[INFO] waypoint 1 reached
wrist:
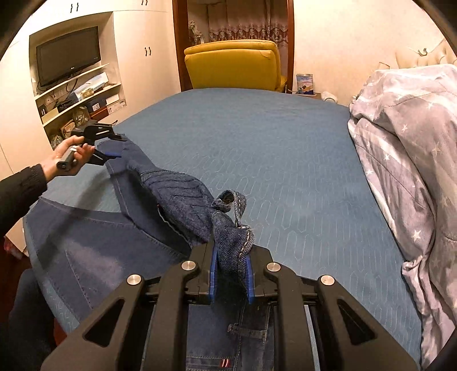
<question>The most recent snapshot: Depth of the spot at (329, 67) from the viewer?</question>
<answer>1.346 metres</answer>
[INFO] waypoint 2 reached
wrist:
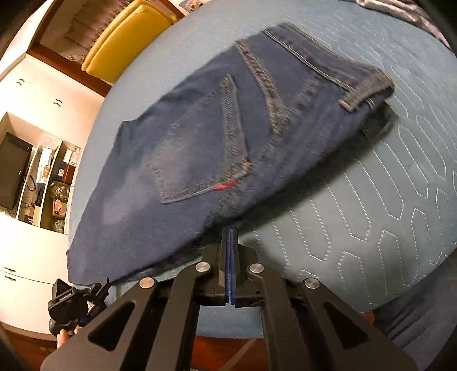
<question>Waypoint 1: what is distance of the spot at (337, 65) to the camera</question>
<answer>1.280 metres</answer>
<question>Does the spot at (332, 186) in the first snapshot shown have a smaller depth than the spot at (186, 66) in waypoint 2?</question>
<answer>no</answer>
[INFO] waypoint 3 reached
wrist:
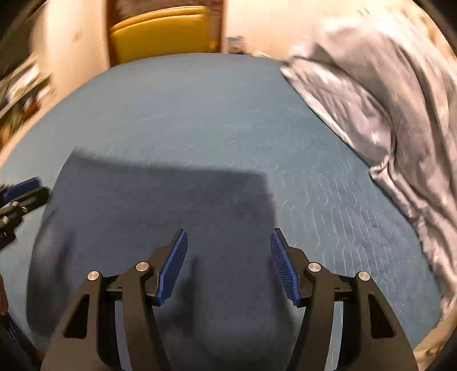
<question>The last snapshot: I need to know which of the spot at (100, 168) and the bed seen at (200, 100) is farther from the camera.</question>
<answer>the bed seen at (200, 100)</answer>
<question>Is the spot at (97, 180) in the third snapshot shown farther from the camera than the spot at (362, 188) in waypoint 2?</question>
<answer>yes</answer>
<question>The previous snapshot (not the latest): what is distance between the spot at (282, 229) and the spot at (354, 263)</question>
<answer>0.063 metres</answer>
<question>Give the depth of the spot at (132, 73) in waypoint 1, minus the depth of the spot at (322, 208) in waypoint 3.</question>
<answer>1.253 metres</answer>
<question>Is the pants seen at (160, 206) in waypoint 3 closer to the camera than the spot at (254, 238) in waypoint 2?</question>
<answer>no</answer>
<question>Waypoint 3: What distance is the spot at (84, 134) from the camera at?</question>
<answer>0.335 metres</answer>
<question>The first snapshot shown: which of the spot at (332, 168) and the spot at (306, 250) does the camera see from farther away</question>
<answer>the spot at (332, 168)</answer>
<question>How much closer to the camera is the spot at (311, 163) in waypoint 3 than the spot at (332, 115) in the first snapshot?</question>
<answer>0.596 metres</answer>
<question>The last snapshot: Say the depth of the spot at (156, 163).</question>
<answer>0.270 metres</answer>
